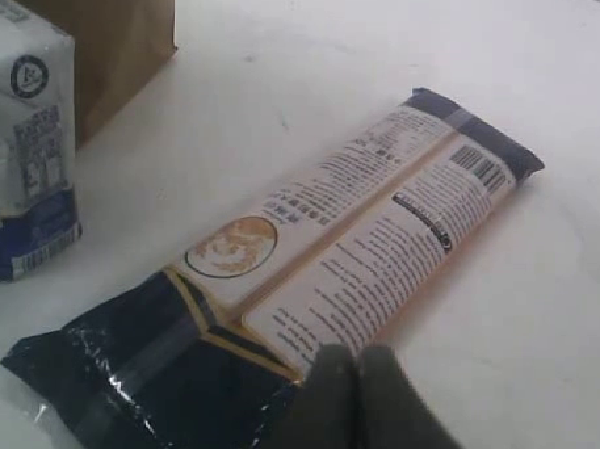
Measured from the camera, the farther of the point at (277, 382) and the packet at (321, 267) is the packet at (321, 267).
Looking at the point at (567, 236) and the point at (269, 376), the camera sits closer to the point at (269, 376).
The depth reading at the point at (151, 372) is 25 cm.
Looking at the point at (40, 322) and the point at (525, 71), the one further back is the point at (525, 71).
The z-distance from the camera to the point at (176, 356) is 25 cm.
